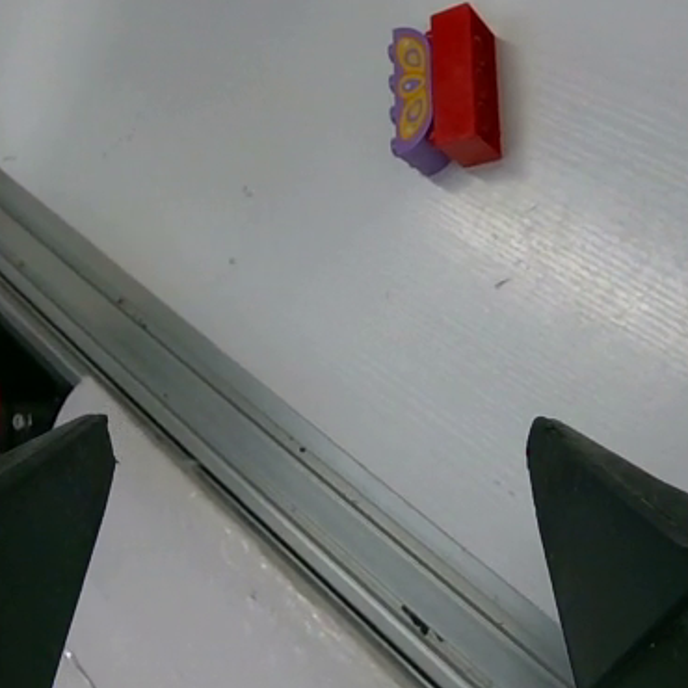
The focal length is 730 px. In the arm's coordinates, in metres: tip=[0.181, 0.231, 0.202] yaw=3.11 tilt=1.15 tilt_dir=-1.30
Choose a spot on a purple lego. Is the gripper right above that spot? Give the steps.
Purple lego: at (410, 52)
Spot straight below the gripper: (576, 457)
Error right in the picture ≈ -0.055 m
Error up in the picture ≈ 0.181 m
Picture right, in the arm's axes = (cos(yaw), sin(yaw)) = (cos(3.11), sin(3.11)) = (-1.000, 0.032)
Picture up, in the arm's axes = (-sin(yaw), cos(yaw)) = (-0.032, -1.000)
Move = error right × picture right + error up × picture up = -0.055 × (-1.000, 0.032) + 0.181 × (-0.032, -1.000) = (0.049, -0.183) m
New position = tip + move = (0.181, 0.231) + (0.049, -0.183) = (0.230, 0.048) m
Distance to move = √(0.049² + (-0.183)²) = 0.189 m
Lined up (within 0.02 m)? 0.189 ≥ 0.02, so no
